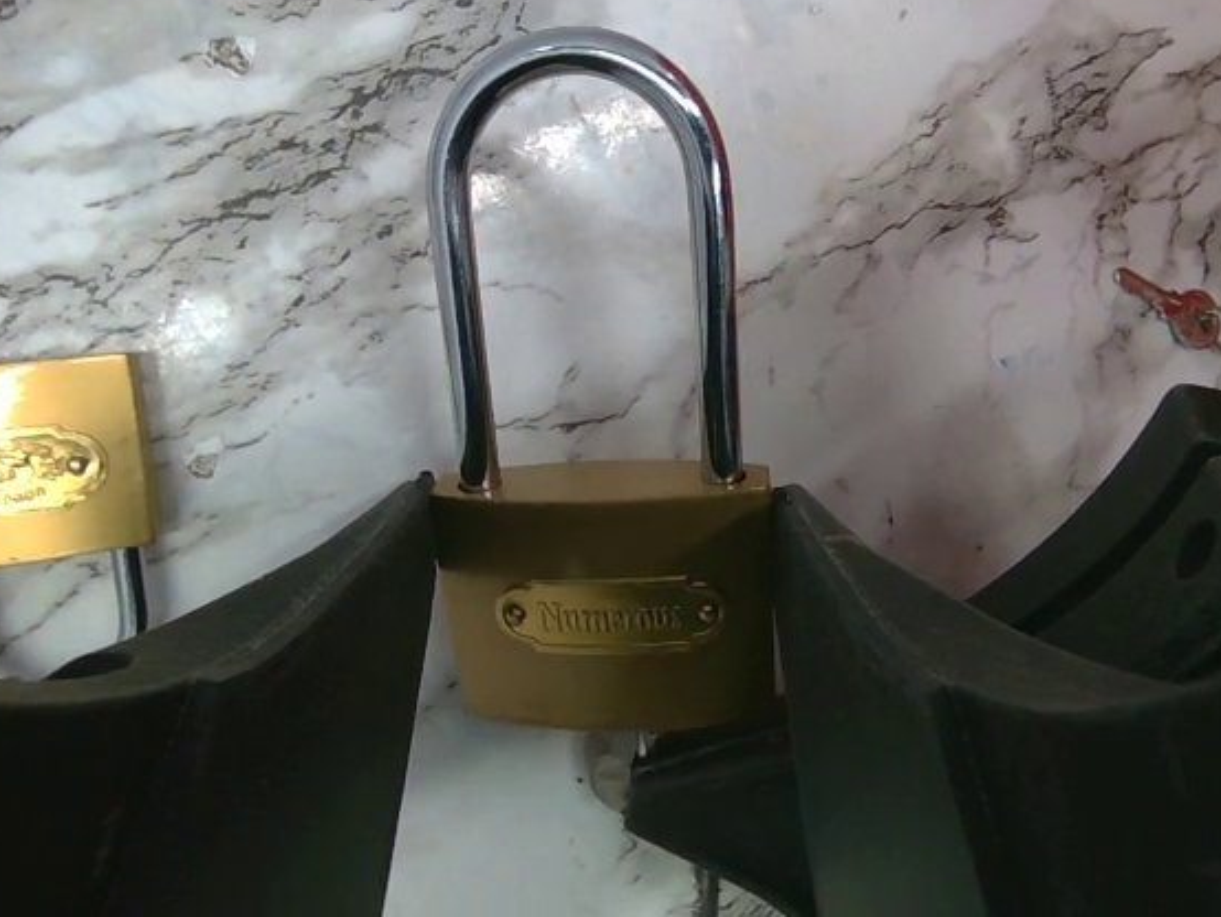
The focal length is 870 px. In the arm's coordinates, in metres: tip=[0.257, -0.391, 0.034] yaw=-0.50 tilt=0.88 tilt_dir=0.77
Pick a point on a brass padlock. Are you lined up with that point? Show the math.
Brass padlock: pixel (604, 585)
Where the gripper would land if lowered vertically: (606, 507)
Gap right in the picture ~ -0.005 m
Gap up in the picture ~ -0.010 m
Picture right, in the arm's axes = (cos(yaw), sin(yaw)) = (cos(-0.50), sin(-0.50)) = (0.878, -0.479)
Picture up, in the arm's axes = (-sin(yaw), cos(yaw)) = (0.479, 0.878)
Move = gap right * picture right + gap up * picture up = -0.005 * (0.878, -0.479) + (-0.010) * (0.479, 0.878) = (-0.009, -0.006) m
Target = tip + move = (0.257, -0.391) + (-0.009, -0.006) = (0.248, -0.397) m
Distance to move = sqrt((-0.009)**2 + (-0.006)**2) = 0.011 m
Lined up (within 0.02 m)? 0.011 < 0.02, so yes
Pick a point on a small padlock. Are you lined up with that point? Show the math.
Small padlock: pixel (42, 459)
Where the gripper would land if lowered vertically: (606, 507)
Gap right in the picture ~ -0.087 m
Gap up in the picture ~ 0.011 m
Picture right, in the arm's axes = (cos(yaw), sin(yaw)) = (cos(-0.50), sin(-0.50)) = (0.878, -0.479)
Picture up, in the arm's axes = (-sin(yaw), cos(yaw)) = (0.479, 0.878)
Move = gap right * picture right + gap up * picture up = -0.087 * (0.878, -0.479) + 0.011 * (0.479, 0.878) = (-0.071, 0.051) m
Target = tip + move = (0.257, -0.391) + (-0.071, 0.051) = (0.186, -0.340) m
Distance to move = sqrt((-0.071)**2 + 0.051**2) = 0.087 m
Lined up (within 0.02 m)? 0.087 >= 0.02, so no
